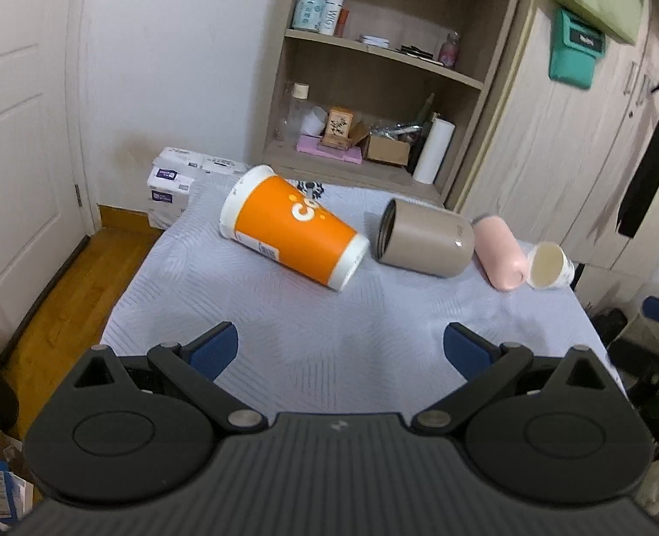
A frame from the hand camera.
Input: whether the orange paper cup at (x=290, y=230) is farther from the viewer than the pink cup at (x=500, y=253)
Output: no
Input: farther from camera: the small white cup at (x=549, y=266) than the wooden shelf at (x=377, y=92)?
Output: no
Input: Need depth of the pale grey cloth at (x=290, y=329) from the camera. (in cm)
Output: Roughly 28 cm from the viewpoint.
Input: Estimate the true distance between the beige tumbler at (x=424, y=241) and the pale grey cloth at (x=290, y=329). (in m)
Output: Somewhere around 0.17 m.
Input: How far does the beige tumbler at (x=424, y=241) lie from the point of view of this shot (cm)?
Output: Maybe 34 cm.
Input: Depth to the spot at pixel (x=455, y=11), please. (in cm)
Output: The spot at pixel (x=455, y=11) sits about 68 cm away.
